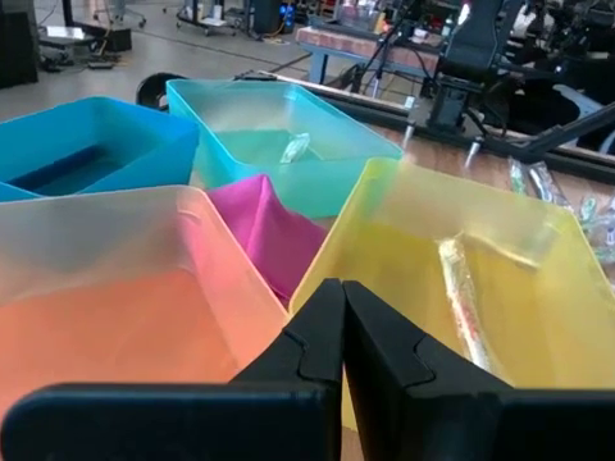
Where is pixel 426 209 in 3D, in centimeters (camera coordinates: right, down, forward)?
(13.1, -2.3, 46.0)

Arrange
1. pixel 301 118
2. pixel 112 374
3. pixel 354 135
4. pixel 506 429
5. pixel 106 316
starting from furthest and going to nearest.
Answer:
pixel 301 118
pixel 354 135
pixel 106 316
pixel 112 374
pixel 506 429

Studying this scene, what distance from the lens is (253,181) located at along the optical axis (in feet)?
1.209

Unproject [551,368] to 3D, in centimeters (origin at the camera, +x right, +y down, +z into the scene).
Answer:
(19.2, 10.8, 32.4)

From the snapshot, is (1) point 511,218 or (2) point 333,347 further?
(1) point 511,218

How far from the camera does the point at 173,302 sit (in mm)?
318

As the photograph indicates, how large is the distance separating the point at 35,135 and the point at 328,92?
621 mm

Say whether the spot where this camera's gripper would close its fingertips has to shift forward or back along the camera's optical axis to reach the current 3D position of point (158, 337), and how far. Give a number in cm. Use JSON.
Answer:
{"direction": "forward", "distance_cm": 17.9}

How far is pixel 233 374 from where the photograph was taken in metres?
0.272

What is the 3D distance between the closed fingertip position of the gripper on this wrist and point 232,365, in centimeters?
19.2

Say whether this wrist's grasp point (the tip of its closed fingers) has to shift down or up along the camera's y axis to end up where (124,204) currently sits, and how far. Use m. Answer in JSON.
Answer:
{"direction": "up", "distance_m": 0.039}

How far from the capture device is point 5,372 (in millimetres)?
246

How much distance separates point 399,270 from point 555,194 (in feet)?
1.400

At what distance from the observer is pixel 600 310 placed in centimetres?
29.4

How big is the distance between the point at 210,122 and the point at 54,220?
421 mm

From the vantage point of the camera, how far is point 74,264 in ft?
1.005

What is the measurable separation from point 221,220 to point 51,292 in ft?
0.463

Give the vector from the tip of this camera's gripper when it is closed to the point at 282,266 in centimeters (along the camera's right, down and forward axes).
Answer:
(-2.8, 0.9, 21.5)

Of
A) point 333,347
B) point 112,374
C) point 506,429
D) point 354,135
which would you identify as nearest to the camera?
point 506,429

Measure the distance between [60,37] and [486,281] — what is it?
13.706 feet

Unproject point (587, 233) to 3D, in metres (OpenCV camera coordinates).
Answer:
(0.375, 0.004, 0.556)

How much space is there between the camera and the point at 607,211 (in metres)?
0.634

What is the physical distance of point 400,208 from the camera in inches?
18.27

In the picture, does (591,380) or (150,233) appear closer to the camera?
(591,380)

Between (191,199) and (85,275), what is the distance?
0.100 metres

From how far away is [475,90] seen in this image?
2.183 feet
